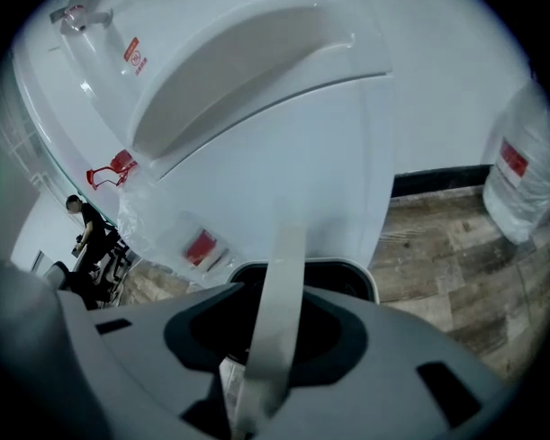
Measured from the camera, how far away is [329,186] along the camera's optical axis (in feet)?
0.392

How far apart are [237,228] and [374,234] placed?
0.646 ft

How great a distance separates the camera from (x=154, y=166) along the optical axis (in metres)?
0.130

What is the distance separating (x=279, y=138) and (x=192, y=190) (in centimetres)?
12.7

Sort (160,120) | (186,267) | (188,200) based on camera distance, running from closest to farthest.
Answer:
1. (160,120)
2. (188,200)
3. (186,267)

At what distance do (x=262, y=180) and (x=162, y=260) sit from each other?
0.326 meters

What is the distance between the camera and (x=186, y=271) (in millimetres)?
316

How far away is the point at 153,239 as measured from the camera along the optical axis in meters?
0.223

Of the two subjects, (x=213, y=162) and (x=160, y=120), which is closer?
(x=160, y=120)

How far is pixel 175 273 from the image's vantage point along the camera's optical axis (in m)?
0.634

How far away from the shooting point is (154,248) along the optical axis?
0.237 meters

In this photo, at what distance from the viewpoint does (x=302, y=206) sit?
0.145 metres

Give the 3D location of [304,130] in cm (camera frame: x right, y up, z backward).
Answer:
(2.2, 6.4, -8.7)

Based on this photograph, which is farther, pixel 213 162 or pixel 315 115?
pixel 213 162

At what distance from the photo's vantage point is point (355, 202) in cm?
12.7

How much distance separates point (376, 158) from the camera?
0.296 feet

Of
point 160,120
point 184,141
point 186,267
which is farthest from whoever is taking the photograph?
point 186,267

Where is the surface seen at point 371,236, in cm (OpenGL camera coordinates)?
(13.4, -2.2, -16.8)

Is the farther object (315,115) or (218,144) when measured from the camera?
(218,144)

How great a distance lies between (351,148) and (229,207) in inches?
5.77

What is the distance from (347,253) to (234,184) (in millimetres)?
193

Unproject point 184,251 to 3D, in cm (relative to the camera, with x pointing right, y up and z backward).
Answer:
(-21.1, -7.4, -27.6)

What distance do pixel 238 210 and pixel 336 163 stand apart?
0.122 m
